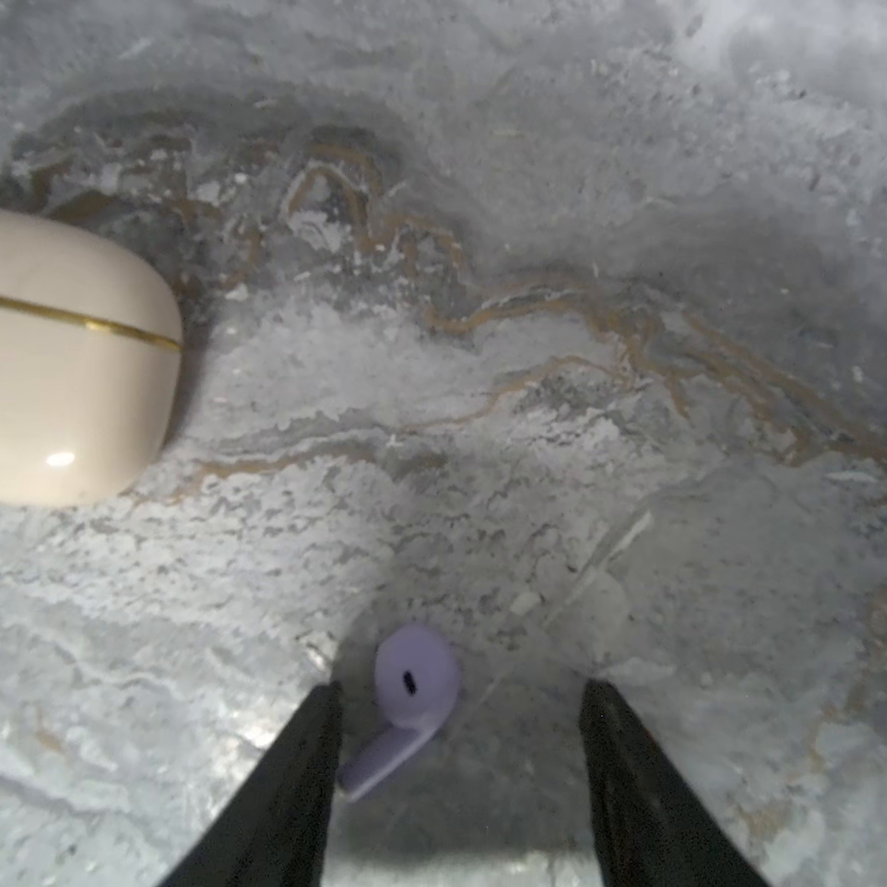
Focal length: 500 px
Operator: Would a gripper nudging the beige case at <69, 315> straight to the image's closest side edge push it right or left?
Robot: Left.
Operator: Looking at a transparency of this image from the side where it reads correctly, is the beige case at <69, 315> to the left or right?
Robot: Left.
